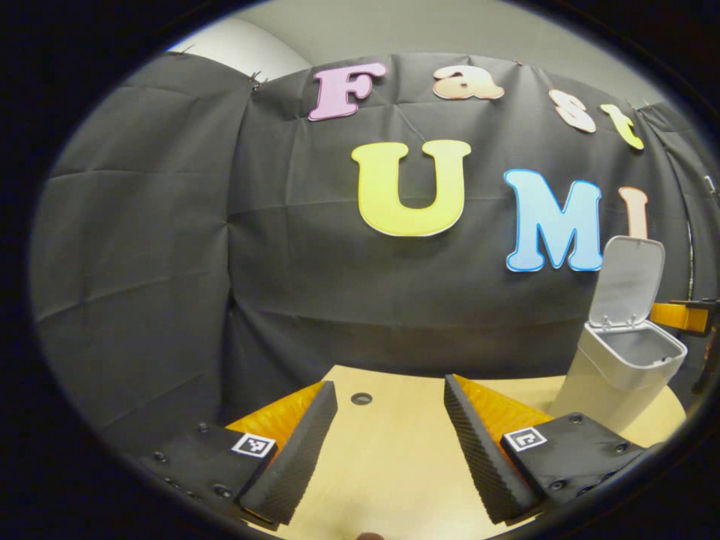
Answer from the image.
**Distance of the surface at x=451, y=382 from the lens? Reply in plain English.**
The surface at x=451, y=382 has a depth from the camera of 13 centimetres.

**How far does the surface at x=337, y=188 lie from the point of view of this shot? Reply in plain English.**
The surface at x=337, y=188 sits 73 centimetres from the camera.

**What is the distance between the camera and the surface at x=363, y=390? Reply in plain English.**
The scene depth at the surface at x=363, y=390 is 65 centimetres.

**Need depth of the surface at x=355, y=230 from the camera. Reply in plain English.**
Looking through the camera, the surface at x=355, y=230 is about 72 centimetres away.

